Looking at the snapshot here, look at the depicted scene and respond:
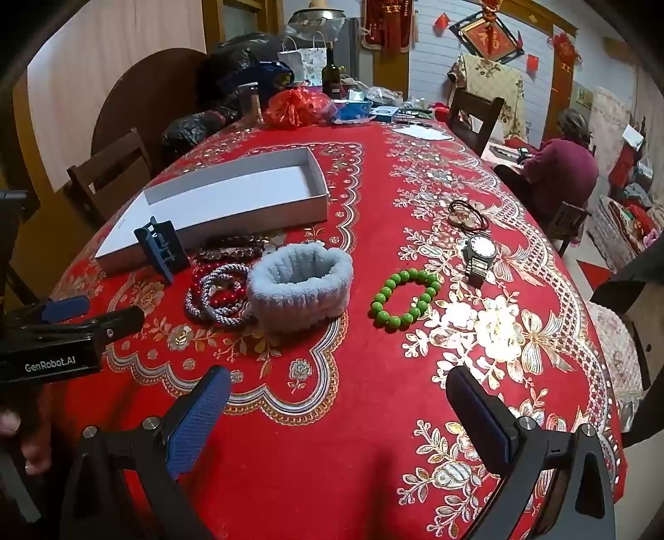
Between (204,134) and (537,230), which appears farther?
(204,134)

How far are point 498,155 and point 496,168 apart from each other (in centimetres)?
37.6

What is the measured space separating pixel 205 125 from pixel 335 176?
2.888ft

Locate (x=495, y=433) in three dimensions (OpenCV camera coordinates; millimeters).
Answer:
(53, 45, 62)

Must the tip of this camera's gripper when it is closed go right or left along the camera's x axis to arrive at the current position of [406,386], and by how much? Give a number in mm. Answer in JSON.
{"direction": "right", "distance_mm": 49}

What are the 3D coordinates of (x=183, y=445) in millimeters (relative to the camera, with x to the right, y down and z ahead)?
(-50, 50, 64)

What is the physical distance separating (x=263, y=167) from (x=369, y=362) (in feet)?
1.296

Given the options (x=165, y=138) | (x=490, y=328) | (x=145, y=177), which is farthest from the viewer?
(x=145, y=177)

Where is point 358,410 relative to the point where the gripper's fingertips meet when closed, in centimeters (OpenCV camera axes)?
(1.6, 3.9, 2.5)

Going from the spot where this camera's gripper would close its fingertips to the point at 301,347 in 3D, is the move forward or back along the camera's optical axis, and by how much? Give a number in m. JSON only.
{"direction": "forward", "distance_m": 0.058}

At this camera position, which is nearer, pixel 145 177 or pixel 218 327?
pixel 218 327

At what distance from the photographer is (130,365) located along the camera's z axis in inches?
6.91

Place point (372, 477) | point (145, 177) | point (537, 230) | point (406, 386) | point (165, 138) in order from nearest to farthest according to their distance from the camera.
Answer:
point (372, 477) < point (406, 386) < point (537, 230) < point (165, 138) < point (145, 177)

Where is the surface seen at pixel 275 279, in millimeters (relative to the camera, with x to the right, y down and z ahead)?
(-41, -11, 179)

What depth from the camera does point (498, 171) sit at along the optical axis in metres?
1.281

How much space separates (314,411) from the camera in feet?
0.511

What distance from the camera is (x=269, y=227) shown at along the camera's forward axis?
0.932 feet

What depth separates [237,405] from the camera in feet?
0.519

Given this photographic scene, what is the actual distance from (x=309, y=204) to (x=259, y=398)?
0.672ft

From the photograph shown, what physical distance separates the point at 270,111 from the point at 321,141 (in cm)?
32.3

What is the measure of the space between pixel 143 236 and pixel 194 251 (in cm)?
7.7

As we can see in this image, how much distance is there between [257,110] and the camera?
0.728m

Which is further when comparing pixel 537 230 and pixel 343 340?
pixel 537 230

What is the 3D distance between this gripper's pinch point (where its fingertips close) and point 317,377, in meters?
0.048

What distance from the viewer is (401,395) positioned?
15.9 cm

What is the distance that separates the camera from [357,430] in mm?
146

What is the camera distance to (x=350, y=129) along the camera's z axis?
0.610 m
